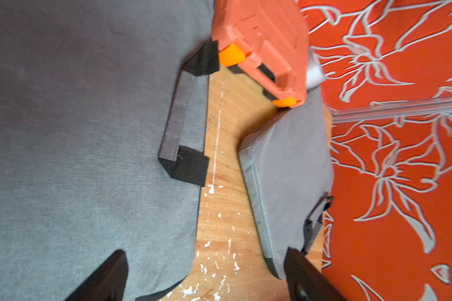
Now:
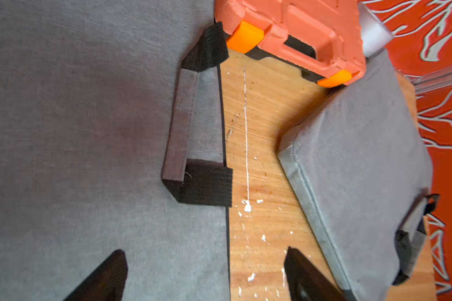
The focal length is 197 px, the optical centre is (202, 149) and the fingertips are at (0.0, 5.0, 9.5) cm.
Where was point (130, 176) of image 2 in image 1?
[135, 151]
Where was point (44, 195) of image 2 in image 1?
[69, 156]
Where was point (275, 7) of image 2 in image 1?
[256, 38]
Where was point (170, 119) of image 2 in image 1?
[168, 110]
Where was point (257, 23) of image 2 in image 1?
[242, 48]
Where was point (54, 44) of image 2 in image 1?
[87, 26]
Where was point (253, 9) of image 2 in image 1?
[241, 36]
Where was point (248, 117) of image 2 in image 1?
[221, 118]
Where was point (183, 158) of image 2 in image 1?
[176, 144]
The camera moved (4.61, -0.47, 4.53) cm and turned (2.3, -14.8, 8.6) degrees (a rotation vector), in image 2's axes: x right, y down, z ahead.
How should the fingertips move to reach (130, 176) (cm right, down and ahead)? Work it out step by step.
In image 1: (135, 151)
Lens distortion: small
Corrected for the turn = (135, 151) rotated by (-2.3, 14.8, -8.6) degrees = (190, 164)
Disparity in x = 190 − 130 = 60 px
Pixels from centre = 190 − 202 = -12 px
Depth = (focal length × move right − pixels from centre × move ahead) / disparity = (197 × 4.61 − (-12) × 4.53) / 60 = (908.17 − (-54.36)) / 60 = 962.53 / 60 = 16.0 cm
Right of the camera ≈ -5.8 cm
Down from the camera ≈ 2.0 cm
Offset = (right, down, depth) − fingertips = (-5.8, 2.0, 16.0) − (0.0, 5.0, 9.5) = (-5.8, -3.0, 6.5) cm
Between the fingers? no
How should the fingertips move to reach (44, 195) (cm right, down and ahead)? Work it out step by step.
In image 1: (69, 156)
Lens distortion: small
Corrected for the turn = (69, 156) rotated by (-2.3, 14.8, -8.6) degrees = (135, 177)
Disparity in x = 135 − 44 = 91 px
Pixels from centre = 135 − 202 = -67 px
Depth = (focal length × move right − pixels from centre × move ahead) / disparity = (197 × 4.61 − (-67) × 4.53) / 91 = (908.17 − (-303.51)) / 91 = 1211.68 / 91 = 13.3 cm
Right of the camera ≈ -10.7 cm
Down from the camera ≈ 2.9 cm
Offset = (right, down, depth) − fingertips = (-10.7, 2.9, 13.3) − (0.0, 5.0, 9.5) = (-10.7, -2.1, 3.8) cm
Between the fingers? no
